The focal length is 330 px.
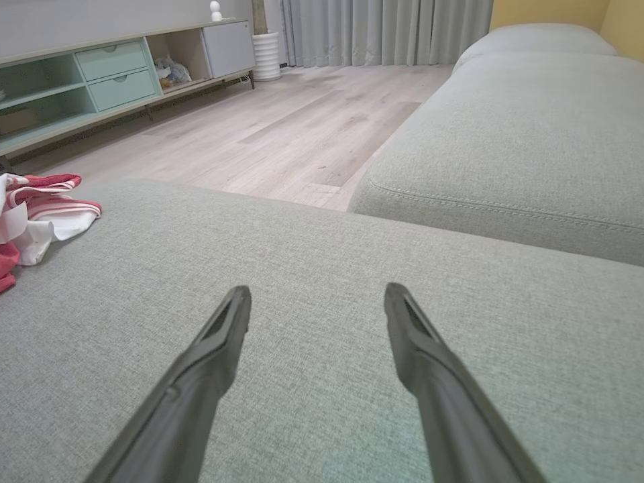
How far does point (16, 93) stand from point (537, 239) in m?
2.371

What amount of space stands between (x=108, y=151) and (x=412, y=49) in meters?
2.750

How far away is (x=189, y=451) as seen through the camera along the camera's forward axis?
0.060 metres

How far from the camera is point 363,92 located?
247.5 centimetres

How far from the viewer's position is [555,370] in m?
0.156

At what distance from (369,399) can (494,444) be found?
10.0cm

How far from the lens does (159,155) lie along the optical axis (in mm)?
1700

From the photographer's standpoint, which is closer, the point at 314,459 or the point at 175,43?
the point at 314,459

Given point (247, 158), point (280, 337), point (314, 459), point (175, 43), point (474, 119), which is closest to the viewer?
point (314, 459)

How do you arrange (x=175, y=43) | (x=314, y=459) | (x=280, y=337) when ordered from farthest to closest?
1. (x=175, y=43)
2. (x=280, y=337)
3. (x=314, y=459)

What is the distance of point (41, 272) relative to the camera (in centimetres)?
26.3

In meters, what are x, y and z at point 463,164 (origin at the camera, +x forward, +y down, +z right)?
(0.440, -0.099, 0.182)

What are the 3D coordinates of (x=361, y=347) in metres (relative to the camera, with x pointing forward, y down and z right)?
(0.174, 0.057, 0.021)

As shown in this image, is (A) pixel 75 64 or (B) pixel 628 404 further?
(A) pixel 75 64

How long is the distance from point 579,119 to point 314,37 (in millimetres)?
3598

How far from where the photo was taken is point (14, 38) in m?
1.655

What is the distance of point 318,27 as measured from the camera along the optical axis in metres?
3.466

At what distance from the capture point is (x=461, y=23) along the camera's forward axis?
2.951m

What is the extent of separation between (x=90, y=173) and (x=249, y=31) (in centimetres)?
183.9

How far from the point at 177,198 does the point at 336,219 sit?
0.657ft

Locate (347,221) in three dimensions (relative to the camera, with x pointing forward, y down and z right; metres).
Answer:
(0.308, -0.018, 0.023)

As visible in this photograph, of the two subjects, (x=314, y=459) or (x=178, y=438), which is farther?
(x=314, y=459)

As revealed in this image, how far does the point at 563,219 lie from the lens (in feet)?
1.192
